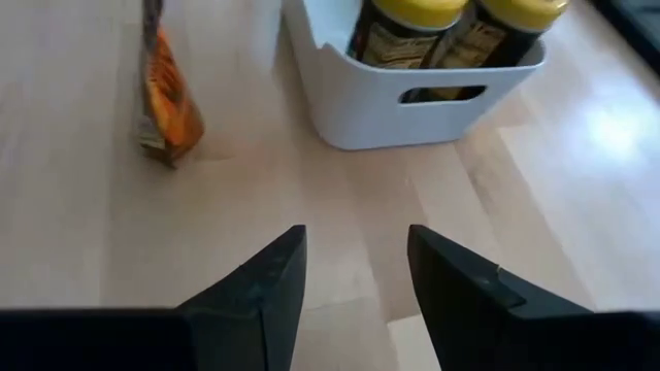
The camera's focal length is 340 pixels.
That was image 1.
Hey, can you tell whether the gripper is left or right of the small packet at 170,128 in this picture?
Right

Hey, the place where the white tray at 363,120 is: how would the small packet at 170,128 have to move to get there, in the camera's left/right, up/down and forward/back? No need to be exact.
4 inches to the right / 0 inches up / 1 inch forward

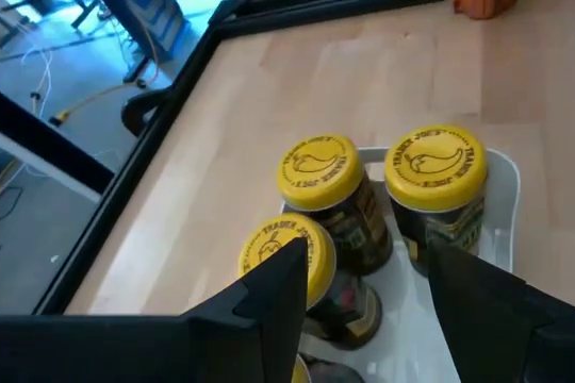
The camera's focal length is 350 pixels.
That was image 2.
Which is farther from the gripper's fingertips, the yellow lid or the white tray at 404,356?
The white tray

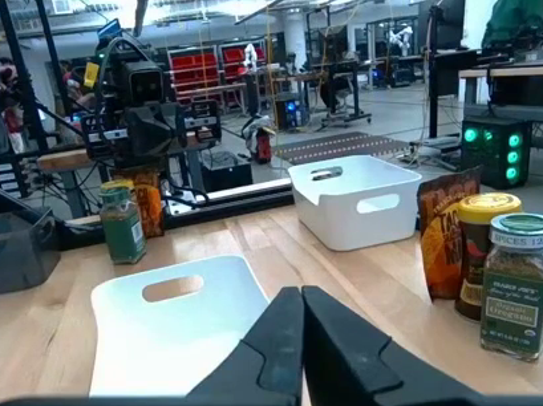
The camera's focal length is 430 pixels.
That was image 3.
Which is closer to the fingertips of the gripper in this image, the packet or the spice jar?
The spice jar

